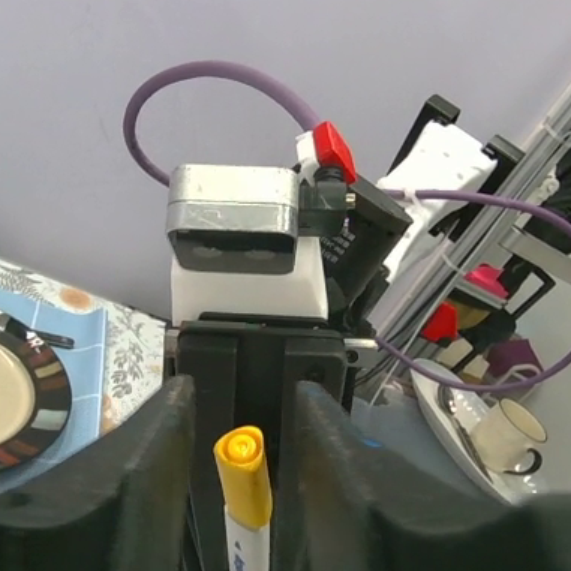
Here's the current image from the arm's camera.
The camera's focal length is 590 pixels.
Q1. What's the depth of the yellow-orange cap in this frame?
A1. approx. 13.8 cm

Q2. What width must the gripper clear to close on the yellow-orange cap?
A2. approx. 1.2 cm

